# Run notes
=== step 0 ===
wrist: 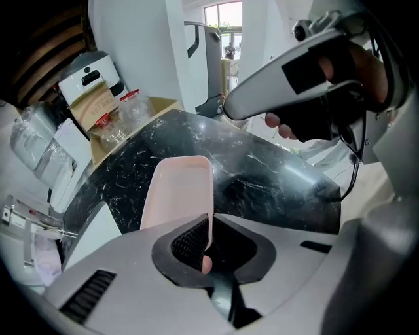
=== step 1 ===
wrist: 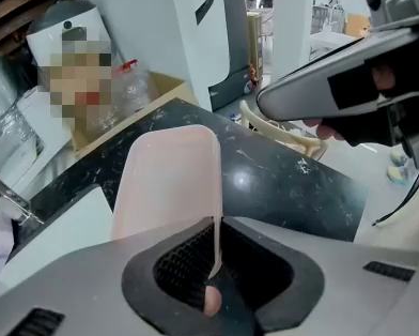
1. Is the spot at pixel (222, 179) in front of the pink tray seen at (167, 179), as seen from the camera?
no
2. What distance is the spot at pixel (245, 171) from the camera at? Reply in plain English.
I'd estimate 26.4 centimetres.
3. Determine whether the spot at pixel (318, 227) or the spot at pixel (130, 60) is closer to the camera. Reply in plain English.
The spot at pixel (318, 227) is nearer.
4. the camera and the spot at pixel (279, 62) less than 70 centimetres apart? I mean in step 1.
no
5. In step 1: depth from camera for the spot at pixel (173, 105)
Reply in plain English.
Maybe 42.4 centimetres.
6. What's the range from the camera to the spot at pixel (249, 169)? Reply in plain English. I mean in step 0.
Around 15.6 centimetres.
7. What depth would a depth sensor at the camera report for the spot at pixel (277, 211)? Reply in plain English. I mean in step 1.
I'd estimate 21.7 centimetres.
